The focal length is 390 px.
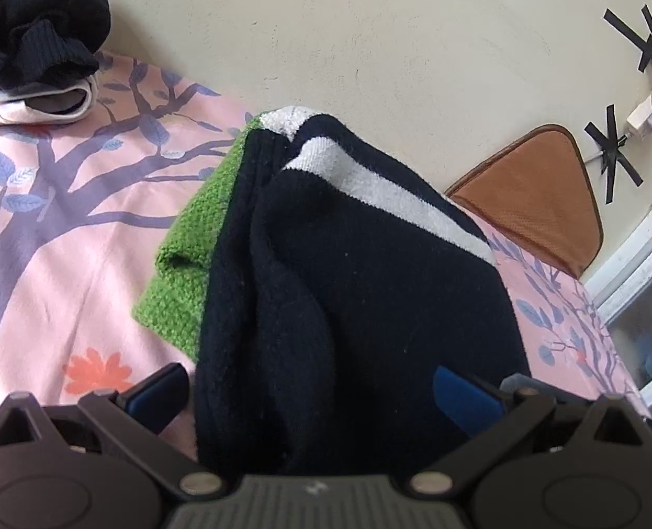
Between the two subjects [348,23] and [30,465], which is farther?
[348,23]

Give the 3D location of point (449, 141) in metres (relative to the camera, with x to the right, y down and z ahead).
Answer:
(0.162, -0.162, 0.473)

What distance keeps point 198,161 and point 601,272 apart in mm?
822

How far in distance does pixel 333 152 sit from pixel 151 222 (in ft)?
0.38

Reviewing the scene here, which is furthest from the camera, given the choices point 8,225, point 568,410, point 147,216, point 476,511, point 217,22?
point 217,22

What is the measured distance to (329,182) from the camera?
15.1cm

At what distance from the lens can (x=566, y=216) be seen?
0.57 metres

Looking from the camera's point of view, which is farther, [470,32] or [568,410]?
[470,32]

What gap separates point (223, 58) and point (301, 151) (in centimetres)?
30.2

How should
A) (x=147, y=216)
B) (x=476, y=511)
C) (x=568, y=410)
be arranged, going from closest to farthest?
(x=476, y=511)
(x=568, y=410)
(x=147, y=216)

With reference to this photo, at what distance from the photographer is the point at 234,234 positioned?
12.7 centimetres

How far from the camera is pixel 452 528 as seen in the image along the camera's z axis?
0.155 feet

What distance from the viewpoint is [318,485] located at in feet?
0.20

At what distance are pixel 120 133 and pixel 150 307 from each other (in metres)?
0.19

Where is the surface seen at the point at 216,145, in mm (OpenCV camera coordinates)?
(-95, -105, 319)

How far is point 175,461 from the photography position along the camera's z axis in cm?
6.5

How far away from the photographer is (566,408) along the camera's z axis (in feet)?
0.27

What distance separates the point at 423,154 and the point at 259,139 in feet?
1.22

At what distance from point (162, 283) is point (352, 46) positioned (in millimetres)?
358

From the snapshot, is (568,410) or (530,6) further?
(530,6)

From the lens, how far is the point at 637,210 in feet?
1.99

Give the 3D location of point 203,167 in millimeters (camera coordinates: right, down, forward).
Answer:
(-93, -75, 281)

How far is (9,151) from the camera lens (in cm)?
17.4
